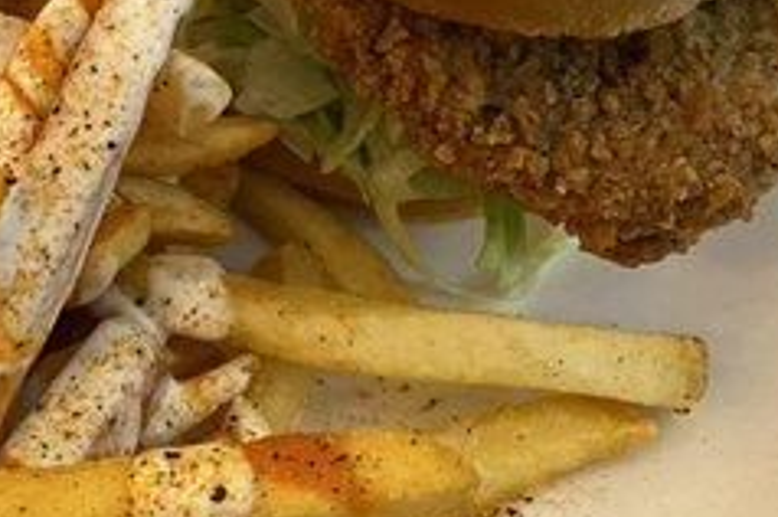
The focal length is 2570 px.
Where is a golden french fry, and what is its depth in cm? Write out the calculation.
Pixel: (462, 345)
Opposite edges: (233, 315), (704, 377)
Size in the image = sqrt((704 - 233)**2 + (377 - 315)**2) = 475 px
Real size ~ 7.2 cm
Depth = focal length * real size / size in the image = 2570 * 7.2 / 475 = 39.0 cm
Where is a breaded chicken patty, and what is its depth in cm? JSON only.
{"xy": [599, 103], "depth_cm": 39.9}
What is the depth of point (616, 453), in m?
0.40
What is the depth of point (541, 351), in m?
0.39
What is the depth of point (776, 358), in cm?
41.5
